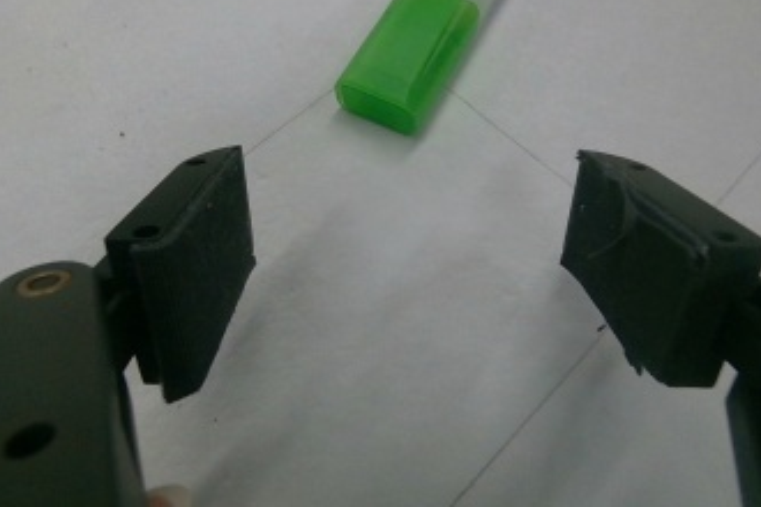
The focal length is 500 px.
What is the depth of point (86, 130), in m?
0.139
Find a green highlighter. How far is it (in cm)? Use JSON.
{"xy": [395, 79], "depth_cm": 12.7}
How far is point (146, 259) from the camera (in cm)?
7.1
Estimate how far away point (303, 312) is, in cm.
11.6
